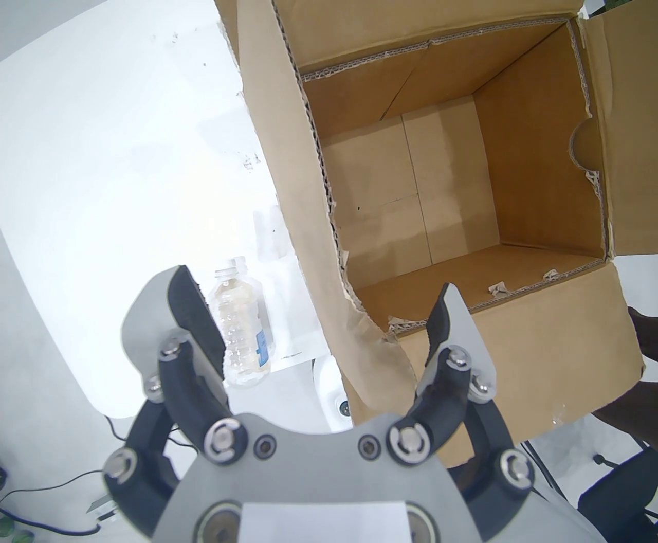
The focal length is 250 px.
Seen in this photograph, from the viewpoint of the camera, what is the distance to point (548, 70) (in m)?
0.225

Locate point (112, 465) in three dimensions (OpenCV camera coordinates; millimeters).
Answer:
(-57, 53, 62)

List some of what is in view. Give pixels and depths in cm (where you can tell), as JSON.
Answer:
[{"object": "box", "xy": [411, 196], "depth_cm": 35.9}, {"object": "clear bottle", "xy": [241, 329]}]

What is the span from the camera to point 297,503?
0.048m

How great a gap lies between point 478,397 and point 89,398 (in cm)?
57.3

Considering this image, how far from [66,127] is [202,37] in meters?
0.234

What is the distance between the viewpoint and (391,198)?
35.8 cm

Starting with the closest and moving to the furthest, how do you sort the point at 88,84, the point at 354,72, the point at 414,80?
1. the point at 354,72
2. the point at 414,80
3. the point at 88,84

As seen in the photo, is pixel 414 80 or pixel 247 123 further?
pixel 247 123

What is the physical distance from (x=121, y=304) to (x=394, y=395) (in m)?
0.419

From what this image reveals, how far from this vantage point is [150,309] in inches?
3.35

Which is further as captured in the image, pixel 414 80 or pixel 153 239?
pixel 153 239

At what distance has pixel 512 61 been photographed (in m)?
0.258

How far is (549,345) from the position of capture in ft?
0.698

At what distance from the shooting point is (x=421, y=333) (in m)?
0.210

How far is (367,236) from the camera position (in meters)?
0.366

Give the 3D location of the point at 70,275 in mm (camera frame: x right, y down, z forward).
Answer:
(-381, 3, 354)

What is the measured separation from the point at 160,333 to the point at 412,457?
3.28 inches
